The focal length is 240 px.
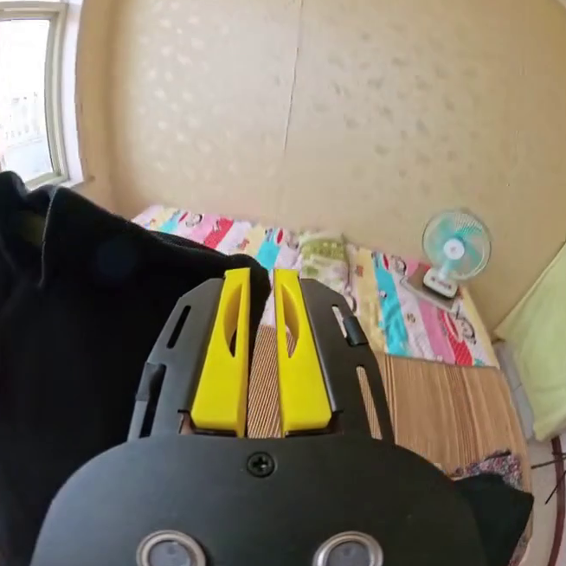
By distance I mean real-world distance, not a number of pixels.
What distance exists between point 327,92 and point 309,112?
0.581ft

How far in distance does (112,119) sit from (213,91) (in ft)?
3.348

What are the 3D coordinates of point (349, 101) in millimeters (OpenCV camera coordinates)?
(437, -1112, 1235)

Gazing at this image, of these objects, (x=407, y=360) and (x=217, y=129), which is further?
(x=217, y=129)

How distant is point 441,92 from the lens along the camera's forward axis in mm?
1039

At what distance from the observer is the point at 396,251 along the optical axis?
5.629ft

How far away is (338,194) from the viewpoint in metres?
1.580

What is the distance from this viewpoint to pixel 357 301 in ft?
4.178

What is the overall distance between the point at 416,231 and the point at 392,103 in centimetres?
88.0

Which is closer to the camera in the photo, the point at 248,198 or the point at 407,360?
the point at 407,360

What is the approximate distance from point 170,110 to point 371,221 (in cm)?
171.7

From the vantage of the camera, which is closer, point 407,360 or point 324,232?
point 407,360

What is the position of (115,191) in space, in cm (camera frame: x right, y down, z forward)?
(-160.1, -88.6, 188.7)

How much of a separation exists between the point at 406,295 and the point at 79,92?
279.3cm

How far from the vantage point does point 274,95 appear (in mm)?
1293

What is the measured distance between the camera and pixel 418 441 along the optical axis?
0.689 meters

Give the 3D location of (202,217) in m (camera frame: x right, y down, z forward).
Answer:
(-0.627, -0.511, 1.780)

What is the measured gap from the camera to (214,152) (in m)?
1.573

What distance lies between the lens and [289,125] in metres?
1.388

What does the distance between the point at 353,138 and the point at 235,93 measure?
2.758ft

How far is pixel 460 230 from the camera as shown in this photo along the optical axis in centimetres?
119.0
